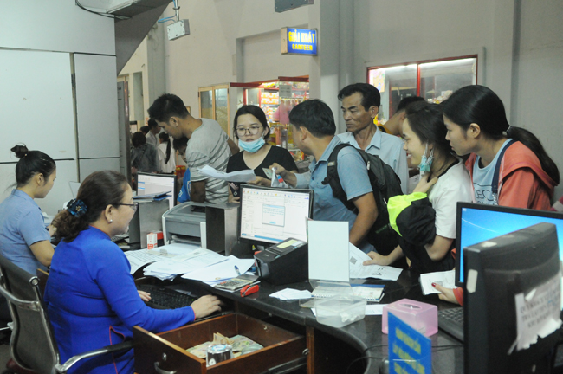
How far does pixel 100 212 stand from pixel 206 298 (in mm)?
574

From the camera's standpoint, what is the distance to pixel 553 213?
4.67ft

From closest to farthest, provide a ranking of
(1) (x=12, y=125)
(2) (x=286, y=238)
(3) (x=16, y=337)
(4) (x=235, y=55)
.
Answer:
(3) (x=16, y=337) < (2) (x=286, y=238) < (1) (x=12, y=125) < (4) (x=235, y=55)

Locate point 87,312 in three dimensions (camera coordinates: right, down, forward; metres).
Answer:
(-0.73, 0.48, 1.85)

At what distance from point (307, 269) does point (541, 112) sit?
3517 mm

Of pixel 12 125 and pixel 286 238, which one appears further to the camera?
pixel 12 125

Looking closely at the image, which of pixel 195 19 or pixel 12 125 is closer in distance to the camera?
pixel 12 125

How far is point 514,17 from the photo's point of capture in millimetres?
4719

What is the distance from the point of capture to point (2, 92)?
427 cm

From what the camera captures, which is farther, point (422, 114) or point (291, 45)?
point (291, 45)

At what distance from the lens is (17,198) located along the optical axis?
285cm

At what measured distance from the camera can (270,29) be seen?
851 cm

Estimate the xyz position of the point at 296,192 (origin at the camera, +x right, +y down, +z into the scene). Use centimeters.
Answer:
(8, 3, 244)

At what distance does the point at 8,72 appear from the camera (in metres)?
4.29

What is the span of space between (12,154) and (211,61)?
6.23 metres

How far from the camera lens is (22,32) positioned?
4.36 meters

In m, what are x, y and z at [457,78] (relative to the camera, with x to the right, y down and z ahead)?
(1.95, -1.20, 5.42)

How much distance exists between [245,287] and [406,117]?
3.37 feet

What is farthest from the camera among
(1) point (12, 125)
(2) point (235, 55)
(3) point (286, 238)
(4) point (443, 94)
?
(2) point (235, 55)

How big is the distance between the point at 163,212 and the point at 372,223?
1484mm

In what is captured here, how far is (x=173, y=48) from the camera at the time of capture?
11.2 metres

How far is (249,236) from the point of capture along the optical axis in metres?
2.64

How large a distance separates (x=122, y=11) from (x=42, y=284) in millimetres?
3206
